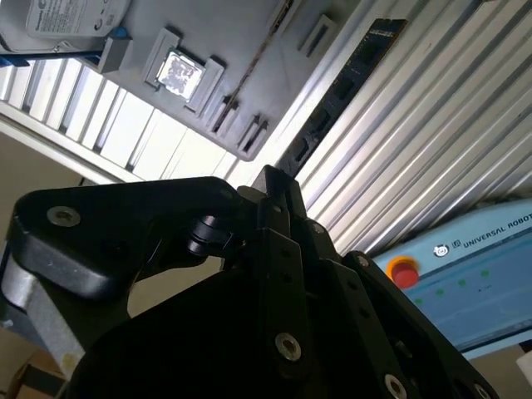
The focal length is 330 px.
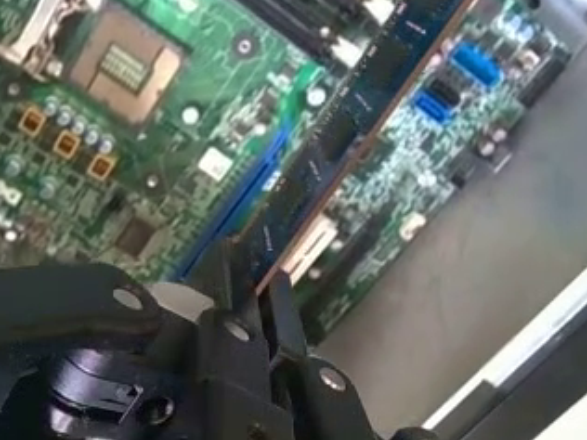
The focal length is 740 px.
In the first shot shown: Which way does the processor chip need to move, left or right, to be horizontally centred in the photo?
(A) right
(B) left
A

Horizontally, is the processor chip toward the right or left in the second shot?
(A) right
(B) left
B

